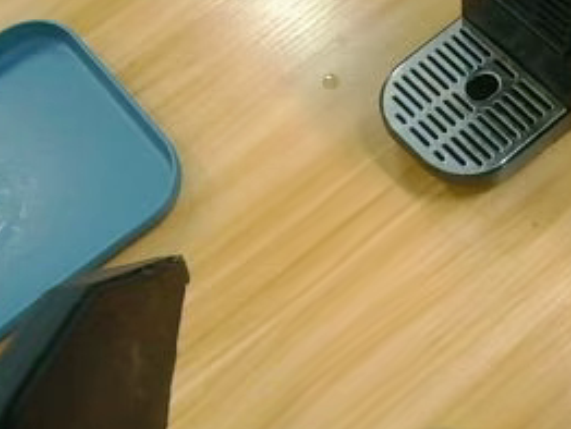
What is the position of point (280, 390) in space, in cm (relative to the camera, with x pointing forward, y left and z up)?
(31.9, 0.4, -8.7)

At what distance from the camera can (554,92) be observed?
0.32 meters

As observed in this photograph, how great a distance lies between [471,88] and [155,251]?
0.623 feet

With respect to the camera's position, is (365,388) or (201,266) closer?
(365,388)

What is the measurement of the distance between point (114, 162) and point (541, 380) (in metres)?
0.27

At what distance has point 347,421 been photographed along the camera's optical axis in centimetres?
30.3

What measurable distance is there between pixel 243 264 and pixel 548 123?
175 mm

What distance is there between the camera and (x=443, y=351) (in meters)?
0.30

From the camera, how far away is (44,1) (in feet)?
1.56

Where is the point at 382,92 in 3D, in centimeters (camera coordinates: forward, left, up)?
(35.2, -5.1, 6.5)

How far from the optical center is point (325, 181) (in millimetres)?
365

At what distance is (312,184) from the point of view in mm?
367

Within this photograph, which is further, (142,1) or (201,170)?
(142,1)

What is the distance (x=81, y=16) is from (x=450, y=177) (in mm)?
267

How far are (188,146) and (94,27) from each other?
0.11m

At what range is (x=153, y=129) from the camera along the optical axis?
39.7cm

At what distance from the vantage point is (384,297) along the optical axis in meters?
0.33

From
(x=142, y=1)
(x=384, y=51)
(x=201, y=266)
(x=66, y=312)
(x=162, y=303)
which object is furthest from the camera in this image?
(x=142, y=1)

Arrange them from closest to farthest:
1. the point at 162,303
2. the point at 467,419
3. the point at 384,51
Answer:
the point at 162,303 → the point at 467,419 → the point at 384,51

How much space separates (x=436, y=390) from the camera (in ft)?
0.97

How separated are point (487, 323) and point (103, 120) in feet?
0.83

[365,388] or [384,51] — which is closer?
[365,388]

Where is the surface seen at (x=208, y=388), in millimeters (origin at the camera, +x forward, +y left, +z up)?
(330, 39, -87)
